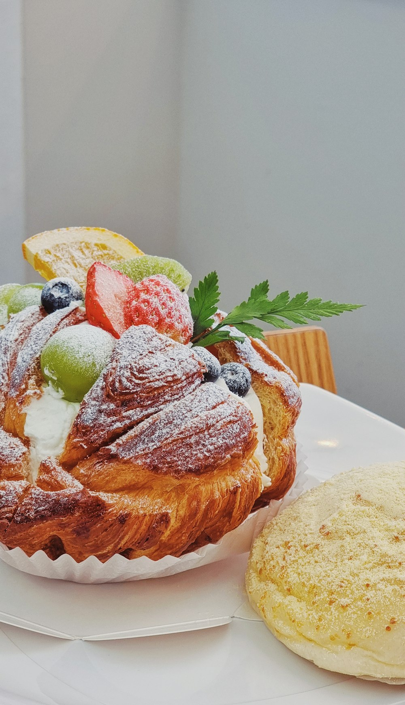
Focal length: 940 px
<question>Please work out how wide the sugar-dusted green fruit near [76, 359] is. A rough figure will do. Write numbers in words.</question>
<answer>One inch.</answer>
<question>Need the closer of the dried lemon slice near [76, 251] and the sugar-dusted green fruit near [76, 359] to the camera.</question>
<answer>The sugar-dusted green fruit.</answer>
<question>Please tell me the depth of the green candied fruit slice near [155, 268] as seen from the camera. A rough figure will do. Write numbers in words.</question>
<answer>Fifteen inches.</answer>
